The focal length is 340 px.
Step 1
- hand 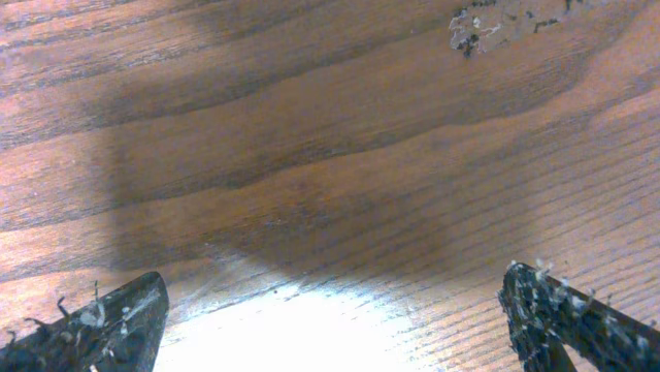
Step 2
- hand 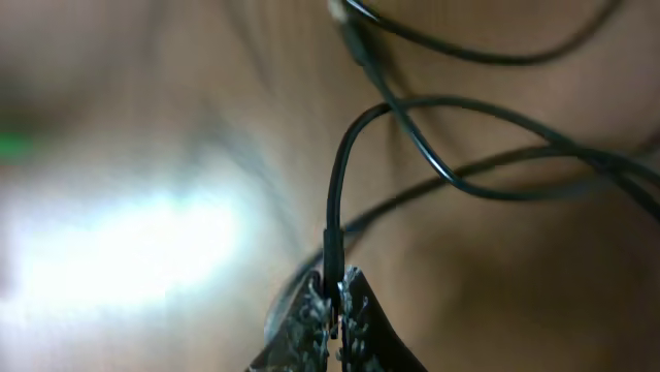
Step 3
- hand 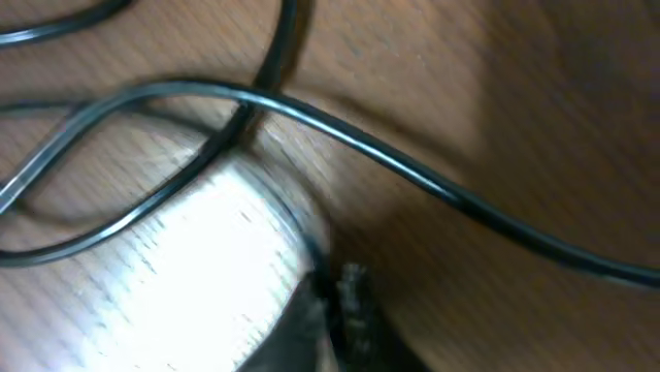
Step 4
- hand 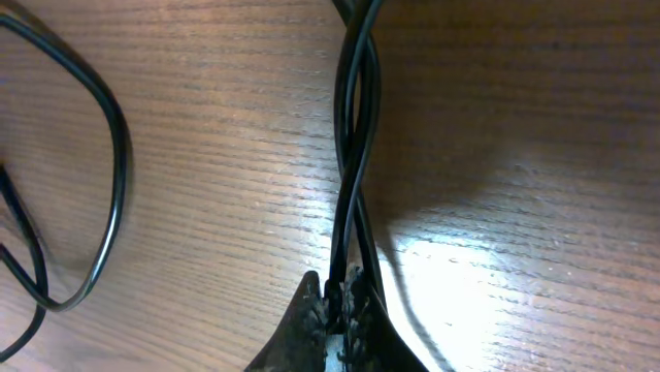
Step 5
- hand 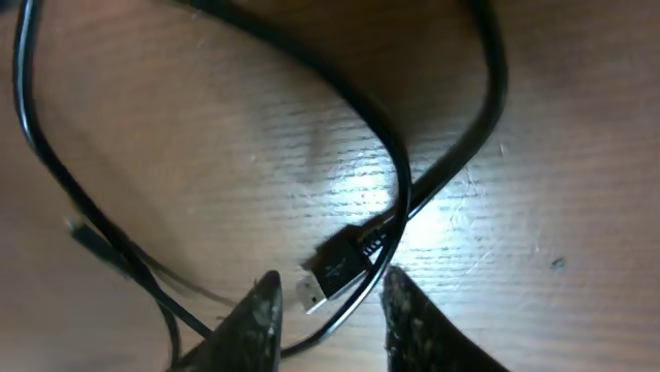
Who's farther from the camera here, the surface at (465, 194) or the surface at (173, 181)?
The surface at (173, 181).
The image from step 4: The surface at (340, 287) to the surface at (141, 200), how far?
3.8 inches.
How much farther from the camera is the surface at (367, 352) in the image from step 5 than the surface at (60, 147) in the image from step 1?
2.4 inches.
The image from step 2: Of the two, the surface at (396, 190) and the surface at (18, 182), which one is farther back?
The surface at (18, 182).
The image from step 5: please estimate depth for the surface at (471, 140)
3.9 inches.
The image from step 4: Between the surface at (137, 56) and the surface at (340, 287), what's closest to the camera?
The surface at (340, 287).
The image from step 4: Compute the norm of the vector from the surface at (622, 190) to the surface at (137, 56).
5.6 inches.
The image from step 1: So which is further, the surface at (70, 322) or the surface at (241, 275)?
The surface at (241, 275).
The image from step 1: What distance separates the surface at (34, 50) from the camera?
3.8 inches.
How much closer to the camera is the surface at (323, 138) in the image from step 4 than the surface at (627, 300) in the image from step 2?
1.8 inches.
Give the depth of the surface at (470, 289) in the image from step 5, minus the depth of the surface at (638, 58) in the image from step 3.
1.7 inches.
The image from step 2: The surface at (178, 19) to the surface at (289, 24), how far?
2.4 inches.
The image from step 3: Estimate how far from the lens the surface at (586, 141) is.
3.6 inches.
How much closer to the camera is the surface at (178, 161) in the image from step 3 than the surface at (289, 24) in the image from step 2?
2.7 inches.
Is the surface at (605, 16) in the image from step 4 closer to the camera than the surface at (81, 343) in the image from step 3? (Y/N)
Y.
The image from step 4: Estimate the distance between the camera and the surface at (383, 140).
3.7 inches.
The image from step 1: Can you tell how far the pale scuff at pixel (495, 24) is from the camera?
4.4 inches.
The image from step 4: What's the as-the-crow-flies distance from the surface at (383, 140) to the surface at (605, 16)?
2.1 inches.
